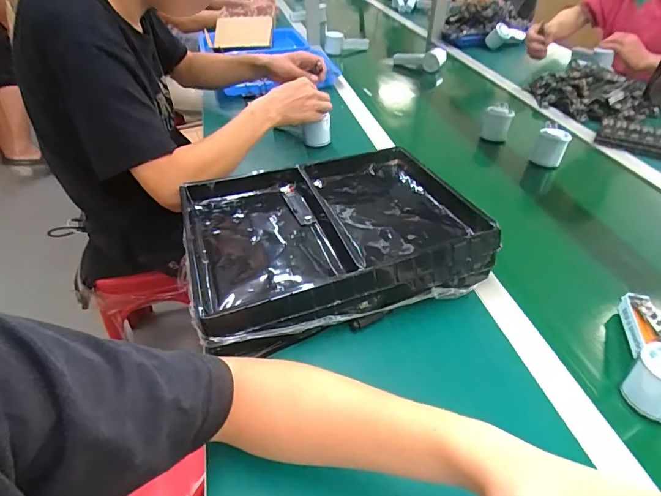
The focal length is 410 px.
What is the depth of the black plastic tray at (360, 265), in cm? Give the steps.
Edge pixels: (187, 283), (499, 226)
Actual size ≈ 44.3 cm
Size in pixels = sqrt((499 - 187)^2 + (283 - 226)^2) = 317 px
Distance = focal length * actual size / size in pixels = 410 * 44.3 / 317 = 57.3 cm
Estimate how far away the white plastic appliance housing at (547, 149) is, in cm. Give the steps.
Edge pixels: (559, 128), (541, 167)
Actual size ≈ 8.3 cm
Size in pixels = sqrt((559 - 541)^2 + (167 - 128)^2) = 43 px
Distance = focal length * actual size / size in pixels = 410 * 8.3 / 43 = 79.1 cm
